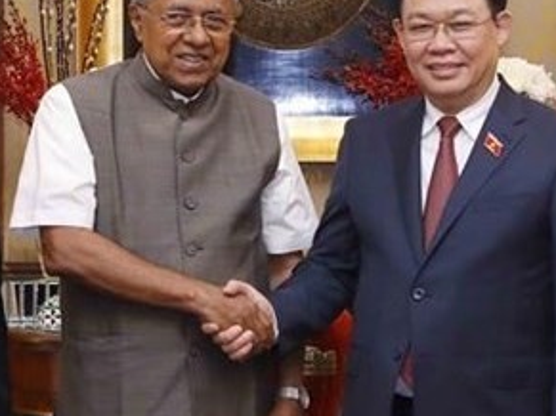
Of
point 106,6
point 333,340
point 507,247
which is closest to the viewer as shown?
point 507,247

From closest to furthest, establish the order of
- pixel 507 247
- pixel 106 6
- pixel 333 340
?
pixel 507 247, pixel 333 340, pixel 106 6

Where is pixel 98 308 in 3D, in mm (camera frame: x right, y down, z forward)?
(-308, 172, 2917)

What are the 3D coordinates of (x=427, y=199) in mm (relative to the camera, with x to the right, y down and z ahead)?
(247, -14, 2821)

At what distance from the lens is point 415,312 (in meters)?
2.75

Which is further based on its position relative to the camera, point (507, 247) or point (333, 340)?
point (333, 340)

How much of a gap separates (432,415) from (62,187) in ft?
2.38

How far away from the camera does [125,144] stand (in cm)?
292

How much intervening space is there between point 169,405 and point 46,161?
46cm

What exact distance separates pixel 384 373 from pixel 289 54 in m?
2.10

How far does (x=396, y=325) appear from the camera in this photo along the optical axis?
277 centimetres

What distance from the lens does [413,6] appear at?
9.28 feet

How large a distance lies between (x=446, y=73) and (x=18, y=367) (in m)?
1.74

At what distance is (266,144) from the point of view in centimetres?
300

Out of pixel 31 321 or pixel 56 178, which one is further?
pixel 31 321

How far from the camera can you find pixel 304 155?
4.66m

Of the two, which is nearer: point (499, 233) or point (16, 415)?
point (499, 233)

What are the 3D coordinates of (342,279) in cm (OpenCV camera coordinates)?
(11, 13, 299)

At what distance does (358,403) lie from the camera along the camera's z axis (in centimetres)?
283

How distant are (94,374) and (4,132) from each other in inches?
77.2

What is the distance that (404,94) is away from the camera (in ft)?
14.1

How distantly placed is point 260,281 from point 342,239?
17 centimetres

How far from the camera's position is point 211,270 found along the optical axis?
291cm
